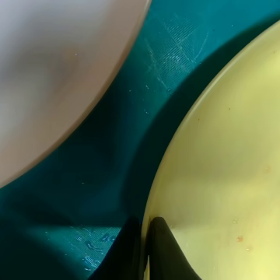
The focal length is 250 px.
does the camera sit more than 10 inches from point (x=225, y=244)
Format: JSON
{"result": false}
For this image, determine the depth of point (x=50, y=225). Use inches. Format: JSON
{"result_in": 4.0}
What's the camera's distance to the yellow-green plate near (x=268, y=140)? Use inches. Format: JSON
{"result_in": 3.9}
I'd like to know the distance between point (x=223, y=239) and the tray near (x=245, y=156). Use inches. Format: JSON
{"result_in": 1.4}
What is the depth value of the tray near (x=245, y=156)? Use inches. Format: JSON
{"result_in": 3.9}
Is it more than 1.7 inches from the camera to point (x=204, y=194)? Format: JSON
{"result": true}
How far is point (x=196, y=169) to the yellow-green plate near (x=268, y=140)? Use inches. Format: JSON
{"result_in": 1.2}
